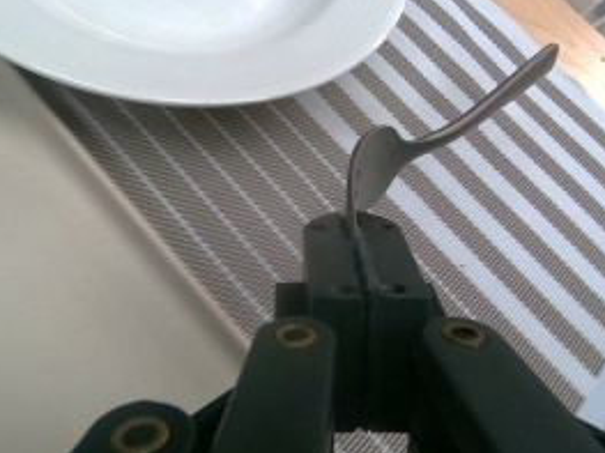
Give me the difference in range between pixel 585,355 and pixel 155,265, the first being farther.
41 millimetres
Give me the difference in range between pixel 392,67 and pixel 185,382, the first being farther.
87 millimetres
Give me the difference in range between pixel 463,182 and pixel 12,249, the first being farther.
68 millimetres
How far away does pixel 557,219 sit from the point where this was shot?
235 millimetres
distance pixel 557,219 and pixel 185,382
183 millimetres
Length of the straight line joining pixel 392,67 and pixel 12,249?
182 millimetres
